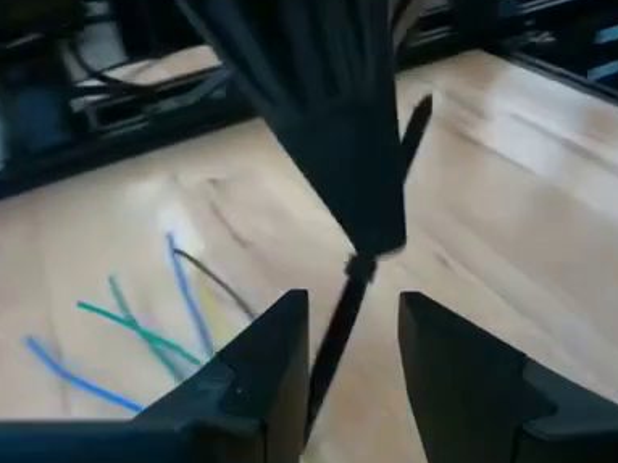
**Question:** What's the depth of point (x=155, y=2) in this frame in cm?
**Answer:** 70.9 cm.

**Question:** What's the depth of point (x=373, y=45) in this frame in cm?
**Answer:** 11.3 cm.

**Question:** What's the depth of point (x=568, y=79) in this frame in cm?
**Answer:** 40.4 cm.

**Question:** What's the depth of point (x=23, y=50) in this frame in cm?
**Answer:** 31.0 cm.

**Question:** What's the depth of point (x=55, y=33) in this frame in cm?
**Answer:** 31.6 cm.

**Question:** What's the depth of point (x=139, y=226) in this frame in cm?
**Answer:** 30.7 cm.

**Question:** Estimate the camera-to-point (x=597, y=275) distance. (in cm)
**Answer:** 24.7 cm.

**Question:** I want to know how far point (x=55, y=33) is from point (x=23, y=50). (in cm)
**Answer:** 2.2 cm.

